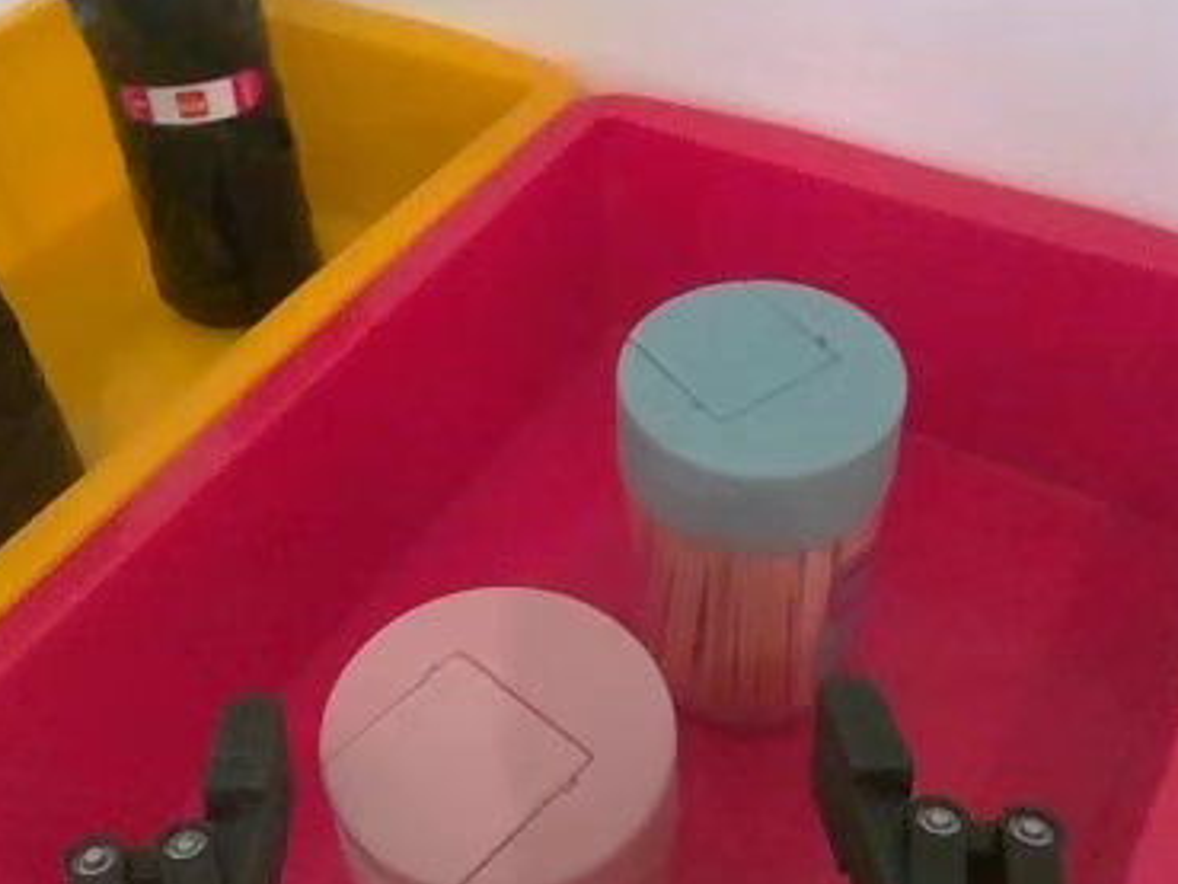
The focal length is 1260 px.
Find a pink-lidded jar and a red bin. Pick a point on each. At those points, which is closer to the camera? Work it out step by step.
Pink-lidded jar: at (474, 818), depth ≈ 16.1 cm
Red bin: at (1039, 276), depth ≈ 26.0 cm
Compare the depths: 16.1 < 26.0
Closer: pink-lidded jar
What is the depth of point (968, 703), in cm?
25.5
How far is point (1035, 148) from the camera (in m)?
0.265
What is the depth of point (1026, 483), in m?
0.290
